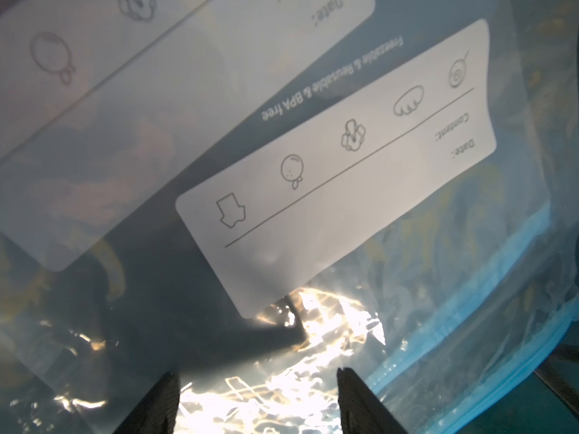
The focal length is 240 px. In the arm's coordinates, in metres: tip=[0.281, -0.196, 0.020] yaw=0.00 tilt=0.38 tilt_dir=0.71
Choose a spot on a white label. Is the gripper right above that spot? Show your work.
White label: pixel (291, 208)
Where the gripper would land: (255, 359)
Error right in the picture: about 0.014 m
Error up in the picture: about 0.058 m
Picture right, in the arm's axes = (cos(yaw), sin(yaw)) = (cos(0.00), sin(0.00)) = (1.000, 0.000)
Picture up, in the arm's axes = (-sin(yaw), cos(yaw)) = (0.000, 1.000)
Move = error right * picture right + error up * picture up = 0.014 * (1.000, 0.000) + 0.058 * (0.000, 1.000) = (0.014, 0.058) m
New position = tip + move = (0.281, -0.196) + (0.014, 0.058) = (0.295, -0.138) m
Distance to move = sqrt(0.014^2 + 0.058^2) = 0.060 m
Lined up (within 0.02 m)? 0.060 >= 0.02, so no
